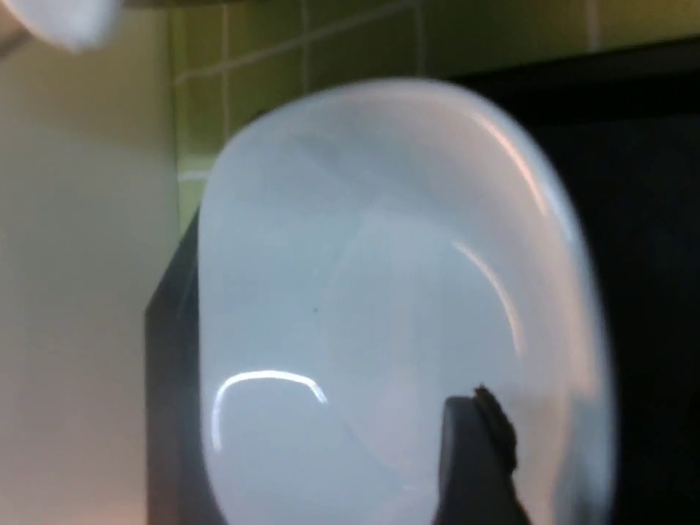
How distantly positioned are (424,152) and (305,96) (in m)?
0.075

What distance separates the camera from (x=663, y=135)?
120 mm

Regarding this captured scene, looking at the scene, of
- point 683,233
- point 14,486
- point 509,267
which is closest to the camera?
point 683,233

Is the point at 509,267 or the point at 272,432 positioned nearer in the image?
the point at 509,267

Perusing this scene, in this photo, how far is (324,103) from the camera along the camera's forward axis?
0.155 m

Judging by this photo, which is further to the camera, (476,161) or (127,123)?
(127,123)

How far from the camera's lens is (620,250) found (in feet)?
0.417

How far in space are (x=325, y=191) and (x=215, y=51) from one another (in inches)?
4.05

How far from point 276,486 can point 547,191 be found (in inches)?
4.67

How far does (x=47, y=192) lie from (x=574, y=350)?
19.8 centimetres

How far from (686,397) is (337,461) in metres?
0.098

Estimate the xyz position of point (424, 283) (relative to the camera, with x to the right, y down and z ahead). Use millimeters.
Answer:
(19, 5, 166)

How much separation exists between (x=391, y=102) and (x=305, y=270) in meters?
0.065

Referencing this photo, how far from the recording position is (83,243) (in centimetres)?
25.0

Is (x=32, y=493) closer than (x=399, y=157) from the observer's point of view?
No

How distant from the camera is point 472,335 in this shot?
156mm

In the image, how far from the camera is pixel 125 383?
0.262m

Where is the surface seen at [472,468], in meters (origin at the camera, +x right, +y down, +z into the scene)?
(0.016, 0.028, 0.088)

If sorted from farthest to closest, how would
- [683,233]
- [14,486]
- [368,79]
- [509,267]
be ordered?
1. [14,486]
2. [368,79]
3. [509,267]
4. [683,233]

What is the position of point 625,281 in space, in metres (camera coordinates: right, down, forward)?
(0.052, 0.004, 0.127)

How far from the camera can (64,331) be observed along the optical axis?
244mm

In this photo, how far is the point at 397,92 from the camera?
0.138m

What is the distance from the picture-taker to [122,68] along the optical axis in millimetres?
264
